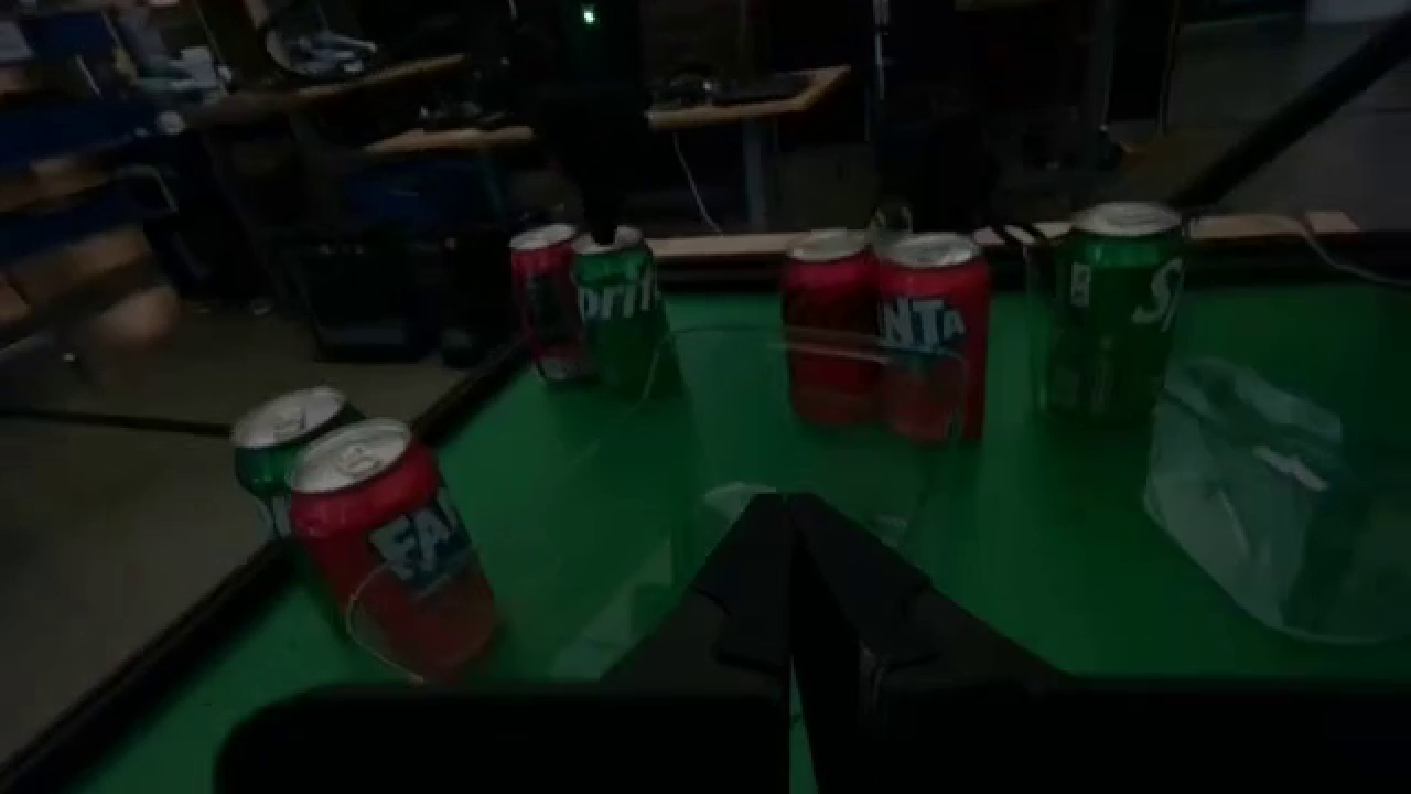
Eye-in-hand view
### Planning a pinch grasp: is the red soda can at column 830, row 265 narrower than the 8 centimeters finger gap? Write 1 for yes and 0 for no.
1

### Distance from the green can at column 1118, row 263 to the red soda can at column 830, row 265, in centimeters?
about 16.3 centimeters

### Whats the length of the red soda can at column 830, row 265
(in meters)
about 0.129 meters

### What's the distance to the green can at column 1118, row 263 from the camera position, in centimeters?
about 40.2 centimeters

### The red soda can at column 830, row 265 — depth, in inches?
about 17.4 inches

